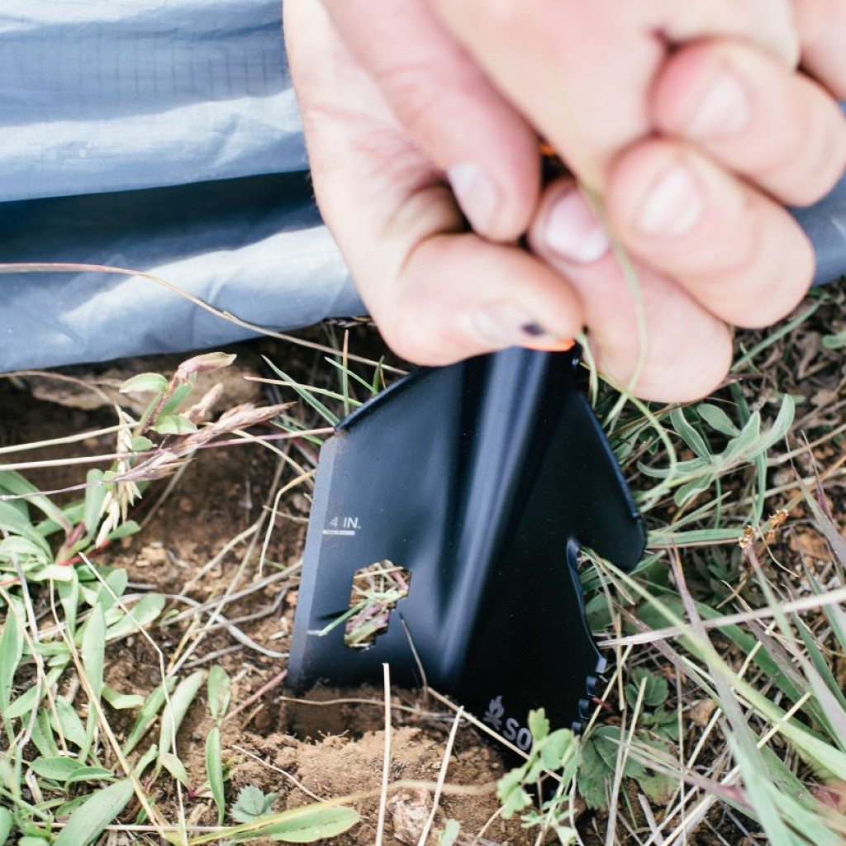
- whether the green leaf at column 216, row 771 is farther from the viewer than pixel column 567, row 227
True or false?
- true
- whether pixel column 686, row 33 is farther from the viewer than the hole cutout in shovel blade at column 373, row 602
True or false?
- false
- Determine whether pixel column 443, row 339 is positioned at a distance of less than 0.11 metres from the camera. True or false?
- false
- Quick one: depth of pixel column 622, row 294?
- around 24.3 centimetres
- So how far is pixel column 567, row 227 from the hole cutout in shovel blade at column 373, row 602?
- around 11.5 centimetres
